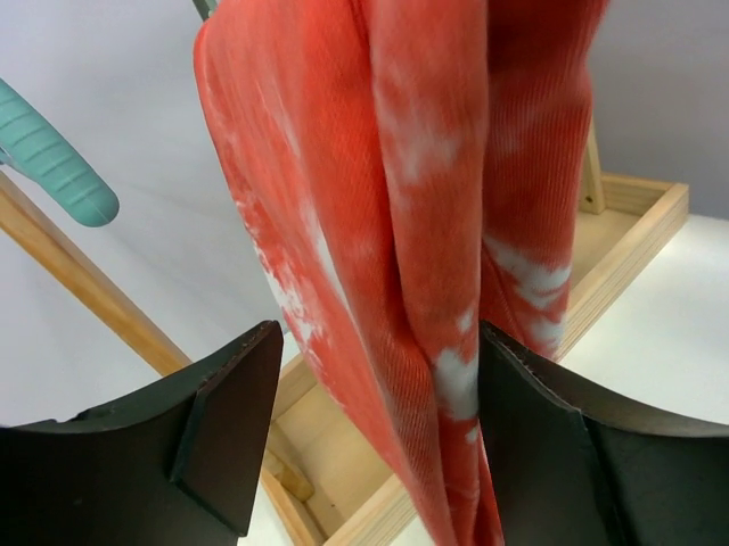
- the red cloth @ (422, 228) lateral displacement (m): 0.010 right
